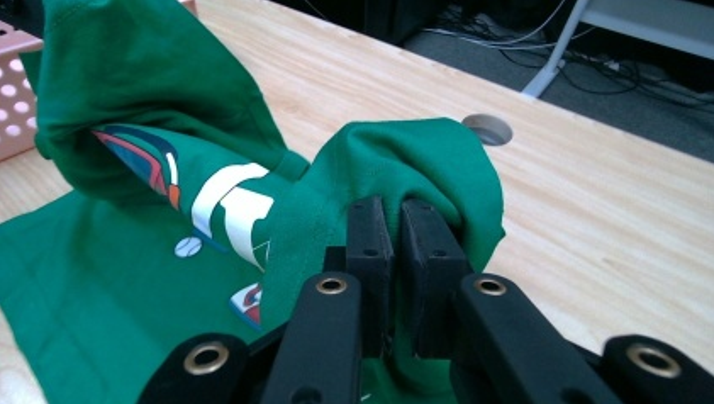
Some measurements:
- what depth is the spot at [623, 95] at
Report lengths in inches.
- approx. 62 in
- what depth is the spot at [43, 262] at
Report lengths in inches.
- approx. 10 in
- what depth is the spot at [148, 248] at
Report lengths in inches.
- approx. 10 in
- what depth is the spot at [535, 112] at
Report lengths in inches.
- approx. 15 in
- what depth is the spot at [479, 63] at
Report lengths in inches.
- approx. 67 in
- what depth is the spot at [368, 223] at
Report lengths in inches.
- approx. 3 in
